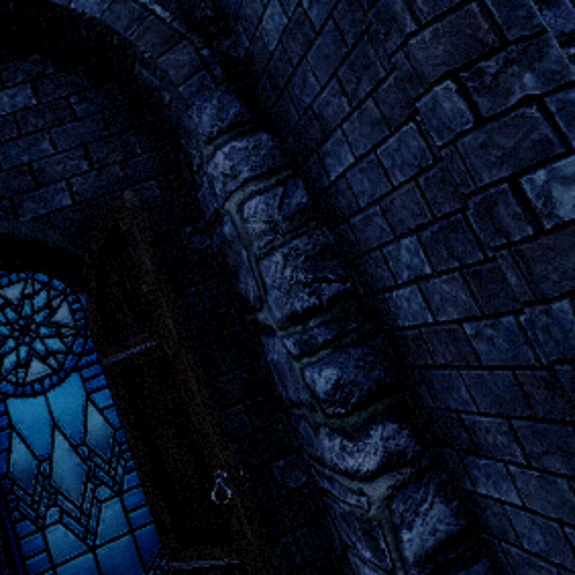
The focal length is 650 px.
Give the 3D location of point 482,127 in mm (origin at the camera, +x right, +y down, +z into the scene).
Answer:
(604, -523, 2136)

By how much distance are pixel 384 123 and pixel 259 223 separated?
3.42 feet

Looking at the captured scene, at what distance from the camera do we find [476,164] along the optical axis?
7.15 ft

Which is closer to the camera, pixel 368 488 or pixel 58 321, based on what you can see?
pixel 368 488

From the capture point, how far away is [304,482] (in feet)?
14.0

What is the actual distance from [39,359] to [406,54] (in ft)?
16.3

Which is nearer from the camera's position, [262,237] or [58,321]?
[262,237]

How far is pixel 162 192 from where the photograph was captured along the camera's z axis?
4.23 metres

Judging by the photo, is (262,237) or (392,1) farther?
(262,237)

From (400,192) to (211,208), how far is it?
1.58 m

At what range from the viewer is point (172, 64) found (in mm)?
3573

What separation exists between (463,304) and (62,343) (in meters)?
4.49

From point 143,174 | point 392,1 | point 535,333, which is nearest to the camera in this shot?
point 392,1

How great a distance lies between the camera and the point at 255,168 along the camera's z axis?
346 centimetres

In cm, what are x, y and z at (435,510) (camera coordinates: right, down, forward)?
(64, 98, 349)

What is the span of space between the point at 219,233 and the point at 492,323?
1933 mm

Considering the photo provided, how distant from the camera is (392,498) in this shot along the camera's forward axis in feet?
11.3

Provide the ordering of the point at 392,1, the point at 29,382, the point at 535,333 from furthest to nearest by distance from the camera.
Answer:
the point at 29,382 > the point at 535,333 > the point at 392,1

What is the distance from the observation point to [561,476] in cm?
263

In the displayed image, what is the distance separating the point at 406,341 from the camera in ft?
10.9

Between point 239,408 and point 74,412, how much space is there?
2.58m

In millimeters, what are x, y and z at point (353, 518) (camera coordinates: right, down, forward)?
(285, 1102, 3707)

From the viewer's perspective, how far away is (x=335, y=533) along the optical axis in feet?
13.9
